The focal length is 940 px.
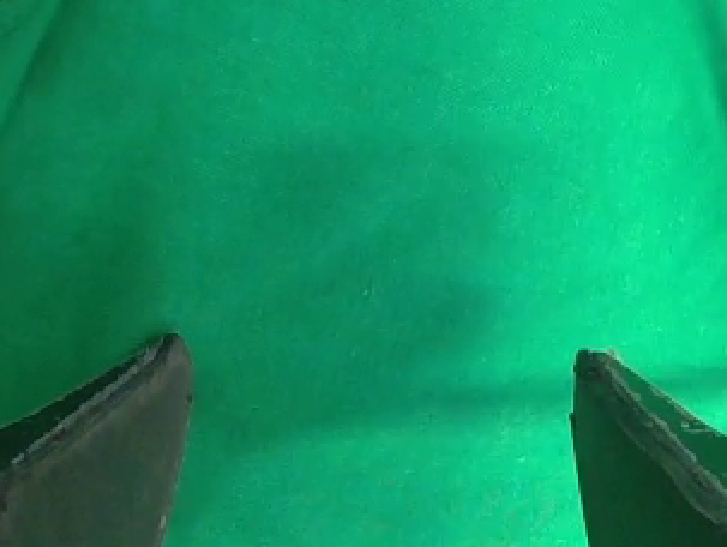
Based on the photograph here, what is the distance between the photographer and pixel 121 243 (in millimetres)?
152

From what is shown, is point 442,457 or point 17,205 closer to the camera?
point 17,205

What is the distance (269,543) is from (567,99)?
0.103 m

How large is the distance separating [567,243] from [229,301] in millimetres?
72

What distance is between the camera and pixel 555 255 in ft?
0.630

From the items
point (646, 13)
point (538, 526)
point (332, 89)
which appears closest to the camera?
point (332, 89)

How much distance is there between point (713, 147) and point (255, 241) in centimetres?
11.0

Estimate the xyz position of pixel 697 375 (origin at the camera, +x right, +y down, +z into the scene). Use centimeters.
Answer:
(8.4, 2.6, 23.2)

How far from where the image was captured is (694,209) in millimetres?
210

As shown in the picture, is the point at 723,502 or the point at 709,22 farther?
the point at 709,22

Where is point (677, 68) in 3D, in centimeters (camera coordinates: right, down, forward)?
(6.6, -4.3, 19.2)

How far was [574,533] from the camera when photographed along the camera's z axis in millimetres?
219

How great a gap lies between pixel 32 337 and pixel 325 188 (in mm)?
53

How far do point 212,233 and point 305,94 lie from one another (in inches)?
1.09

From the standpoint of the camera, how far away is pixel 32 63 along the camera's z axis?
13.7 cm

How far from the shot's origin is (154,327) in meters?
0.159

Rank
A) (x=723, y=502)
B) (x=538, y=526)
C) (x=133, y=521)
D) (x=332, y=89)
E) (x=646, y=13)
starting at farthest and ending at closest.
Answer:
(x=538, y=526) > (x=646, y=13) > (x=332, y=89) > (x=133, y=521) > (x=723, y=502)

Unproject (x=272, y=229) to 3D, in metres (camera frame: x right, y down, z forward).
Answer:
(-0.015, -0.008, 0.161)

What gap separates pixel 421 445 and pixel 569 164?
0.064 metres

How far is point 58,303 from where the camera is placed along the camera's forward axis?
15.1 centimetres

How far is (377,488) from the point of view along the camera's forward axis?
0.190m

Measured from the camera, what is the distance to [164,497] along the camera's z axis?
0.142 metres

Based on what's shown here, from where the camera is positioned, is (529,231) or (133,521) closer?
(133,521)
